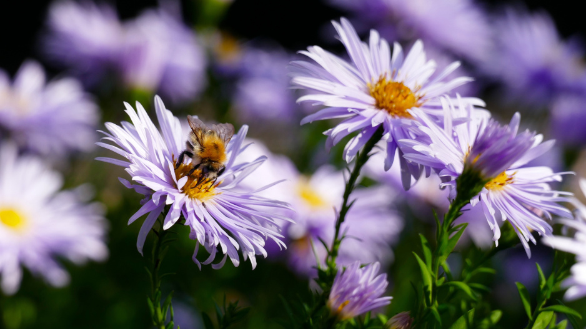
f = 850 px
The distance between the lens and the yellow disc florets located at (x=393, y=97) is 7 inches.
